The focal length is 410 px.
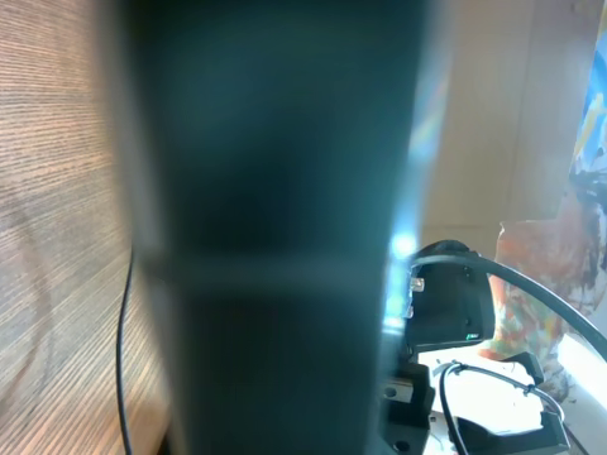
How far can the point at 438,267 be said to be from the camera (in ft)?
0.809

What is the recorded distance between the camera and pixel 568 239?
2618 mm

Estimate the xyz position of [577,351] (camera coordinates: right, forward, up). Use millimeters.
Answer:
(1791, 2698, -815)

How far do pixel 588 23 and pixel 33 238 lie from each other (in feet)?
3.552

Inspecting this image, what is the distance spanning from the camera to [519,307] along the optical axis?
2781 millimetres

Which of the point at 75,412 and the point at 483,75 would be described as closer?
the point at 75,412

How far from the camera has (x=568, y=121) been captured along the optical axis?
3.038 ft

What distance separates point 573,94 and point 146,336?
98.7 cm

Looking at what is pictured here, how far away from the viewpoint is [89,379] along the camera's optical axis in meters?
0.317

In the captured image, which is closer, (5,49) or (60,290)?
(5,49)

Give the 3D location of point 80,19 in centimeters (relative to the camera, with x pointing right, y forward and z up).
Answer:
(-16.4, 29.5, 15.3)

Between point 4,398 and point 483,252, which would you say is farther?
point 483,252

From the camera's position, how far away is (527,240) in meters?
2.663

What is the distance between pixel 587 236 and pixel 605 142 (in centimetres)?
58.4

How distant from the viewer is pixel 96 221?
1.065 feet

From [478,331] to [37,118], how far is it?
0.296 m

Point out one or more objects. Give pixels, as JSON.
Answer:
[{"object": "phone", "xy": [267, 228]}]

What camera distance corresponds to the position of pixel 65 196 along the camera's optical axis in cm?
28.1
